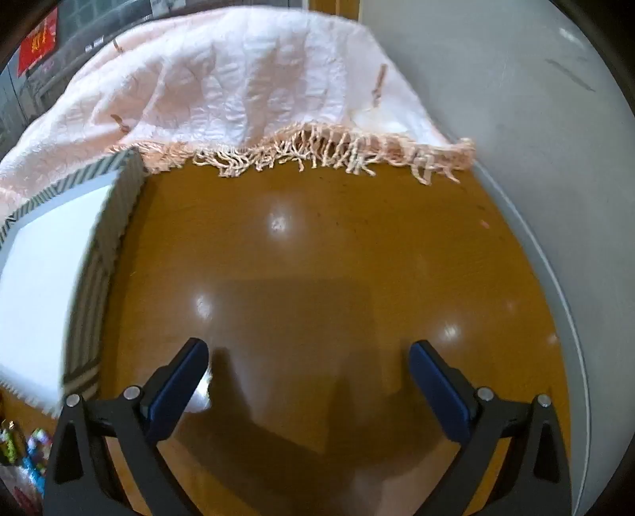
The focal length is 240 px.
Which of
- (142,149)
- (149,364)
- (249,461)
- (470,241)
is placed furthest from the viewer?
(142,149)

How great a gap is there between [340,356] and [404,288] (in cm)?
5.7

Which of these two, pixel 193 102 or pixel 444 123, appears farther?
pixel 444 123

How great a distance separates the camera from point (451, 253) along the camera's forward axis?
5.90 inches

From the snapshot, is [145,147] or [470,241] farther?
[145,147]

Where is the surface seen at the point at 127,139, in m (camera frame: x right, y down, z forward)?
(-0.225, -0.166, 0.210)

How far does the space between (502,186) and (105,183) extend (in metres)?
0.393

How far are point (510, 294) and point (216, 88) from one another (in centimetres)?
29.6

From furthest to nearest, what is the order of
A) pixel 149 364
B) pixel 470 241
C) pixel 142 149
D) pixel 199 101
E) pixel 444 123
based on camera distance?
pixel 444 123
pixel 142 149
pixel 199 101
pixel 470 241
pixel 149 364

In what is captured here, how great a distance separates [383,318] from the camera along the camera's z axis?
0.424ft

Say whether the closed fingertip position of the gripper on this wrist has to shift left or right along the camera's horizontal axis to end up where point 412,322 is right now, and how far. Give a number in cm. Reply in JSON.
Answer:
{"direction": "right", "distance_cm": 6.0}

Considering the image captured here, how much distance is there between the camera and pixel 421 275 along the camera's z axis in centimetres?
14.2

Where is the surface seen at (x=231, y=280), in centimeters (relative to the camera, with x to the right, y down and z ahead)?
(-4.5, 0.6, 14.1)

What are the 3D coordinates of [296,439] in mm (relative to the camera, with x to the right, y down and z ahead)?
(-5, 83, 98)

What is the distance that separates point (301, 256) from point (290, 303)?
0.103 ft

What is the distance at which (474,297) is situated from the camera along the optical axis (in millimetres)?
134

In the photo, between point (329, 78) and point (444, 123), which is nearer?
point (329, 78)

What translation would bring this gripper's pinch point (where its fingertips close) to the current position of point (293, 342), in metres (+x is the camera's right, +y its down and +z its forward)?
(-0.008, 0.001, -0.006)

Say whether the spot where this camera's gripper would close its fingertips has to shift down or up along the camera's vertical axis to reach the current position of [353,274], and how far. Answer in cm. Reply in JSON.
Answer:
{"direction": "up", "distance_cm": 3.4}

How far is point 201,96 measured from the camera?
172mm

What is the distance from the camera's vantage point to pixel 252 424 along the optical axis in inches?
3.99

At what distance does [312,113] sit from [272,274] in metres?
0.158

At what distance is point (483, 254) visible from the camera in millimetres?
150

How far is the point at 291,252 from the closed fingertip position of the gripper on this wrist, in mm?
54

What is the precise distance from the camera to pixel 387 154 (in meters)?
0.185

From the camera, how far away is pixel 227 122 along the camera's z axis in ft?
0.609

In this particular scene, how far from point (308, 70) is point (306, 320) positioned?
208mm
